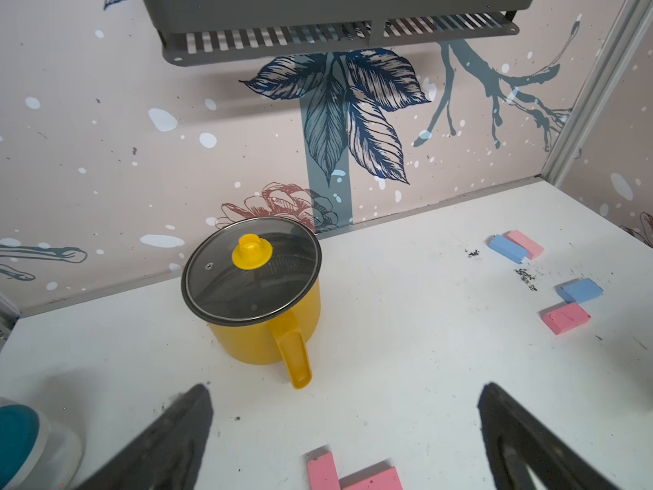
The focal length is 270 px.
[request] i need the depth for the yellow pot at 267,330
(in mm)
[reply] Looks like 316 mm.
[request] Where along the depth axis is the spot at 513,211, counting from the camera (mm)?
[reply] That's 591 mm.
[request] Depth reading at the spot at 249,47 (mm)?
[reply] Maybe 257 mm.
